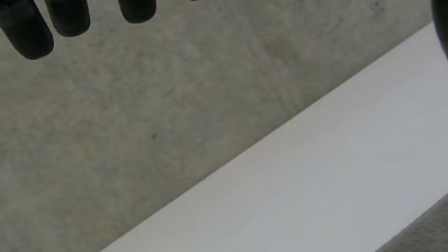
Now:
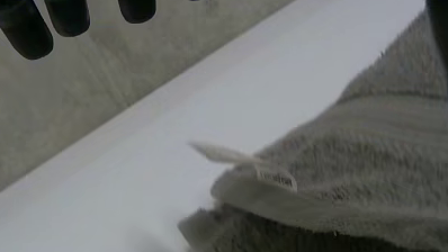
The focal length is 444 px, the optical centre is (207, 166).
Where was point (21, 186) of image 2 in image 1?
[206, 188]
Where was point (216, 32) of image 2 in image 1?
[382, 37]
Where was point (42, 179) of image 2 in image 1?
[228, 182]
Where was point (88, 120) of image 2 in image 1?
[260, 127]
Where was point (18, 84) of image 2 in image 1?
[201, 95]
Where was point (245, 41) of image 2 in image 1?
[417, 44]
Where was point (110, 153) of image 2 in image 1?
[303, 157]
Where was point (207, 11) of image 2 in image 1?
[374, 17]
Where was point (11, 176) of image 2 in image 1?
[192, 179]
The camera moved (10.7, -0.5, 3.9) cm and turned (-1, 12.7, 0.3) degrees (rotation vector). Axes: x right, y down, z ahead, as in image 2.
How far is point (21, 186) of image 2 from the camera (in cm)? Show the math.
Match in image 1: (206, 188)
Lens distortion: small
Without the rotation = (206, 188) rotated by (1, -12.7, -0.3) degrees = (106, 181)
Disparity in x = 106 - 21 = 85 px
Pixels from centre = 106 - 207 = -101 px
Depth = (focal length * move right - pixels from centre * move ahead) / disparity = (444 * 10.7 - (-101) * 3.9) / 85 = (4750.8 - (-393.9)) / 85 = 5144.7 / 85 = 60.5 cm
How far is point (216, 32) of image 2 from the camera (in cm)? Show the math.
Match in image 1: (382, 37)
Lens distortion: small
Without the rotation = (382, 37) rotated by (1, -12.7, -0.3) degrees = (276, 36)
Disparity in x = 276 - 216 = 60 px
Pixels from centre = 276 - 207 = 69 px
Depth = (focal length * move right - pixels from centre * move ahead) / disparity = (444 * 10.7 - 69 * 3.9) / 60 = (4750.8 - 269.1) / 60 = 4481.7 / 60 = 74.7 cm
